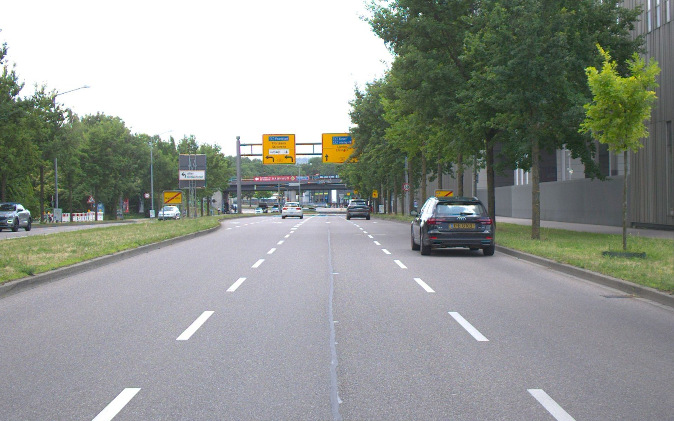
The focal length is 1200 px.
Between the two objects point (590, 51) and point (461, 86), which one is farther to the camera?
point (461, 86)

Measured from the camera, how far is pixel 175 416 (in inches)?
318

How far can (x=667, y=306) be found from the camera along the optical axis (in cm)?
1601

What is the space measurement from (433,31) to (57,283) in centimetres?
2605

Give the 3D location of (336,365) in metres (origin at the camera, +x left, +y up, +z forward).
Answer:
(-0.02, -1.36, 10.40)

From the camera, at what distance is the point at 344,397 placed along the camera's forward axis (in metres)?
8.82

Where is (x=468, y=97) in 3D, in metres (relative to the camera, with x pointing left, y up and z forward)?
(-4.82, 3.88, 43.27)

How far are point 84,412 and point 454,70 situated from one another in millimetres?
34593

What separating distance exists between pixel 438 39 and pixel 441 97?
202cm

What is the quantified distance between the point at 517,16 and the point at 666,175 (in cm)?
1555

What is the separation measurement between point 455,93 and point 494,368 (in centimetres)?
3243

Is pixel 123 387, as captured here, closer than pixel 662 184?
Yes

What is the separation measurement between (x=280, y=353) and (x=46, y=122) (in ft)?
224

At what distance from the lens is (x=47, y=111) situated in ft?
256

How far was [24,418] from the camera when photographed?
7.88 m

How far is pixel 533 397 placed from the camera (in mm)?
8981

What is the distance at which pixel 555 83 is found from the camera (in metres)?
34.4

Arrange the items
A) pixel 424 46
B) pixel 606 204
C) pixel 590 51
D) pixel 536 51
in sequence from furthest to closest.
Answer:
pixel 606 204, pixel 424 46, pixel 590 51, pixel 536 51

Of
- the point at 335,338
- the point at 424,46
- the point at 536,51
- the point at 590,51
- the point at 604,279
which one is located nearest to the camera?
the point at 335,338

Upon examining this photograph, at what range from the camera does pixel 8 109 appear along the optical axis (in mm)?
66694

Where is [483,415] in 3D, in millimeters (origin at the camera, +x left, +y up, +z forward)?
(-1000, -1395, 8059)

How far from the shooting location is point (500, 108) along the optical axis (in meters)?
40.8

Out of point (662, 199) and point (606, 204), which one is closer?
point (662, 199)
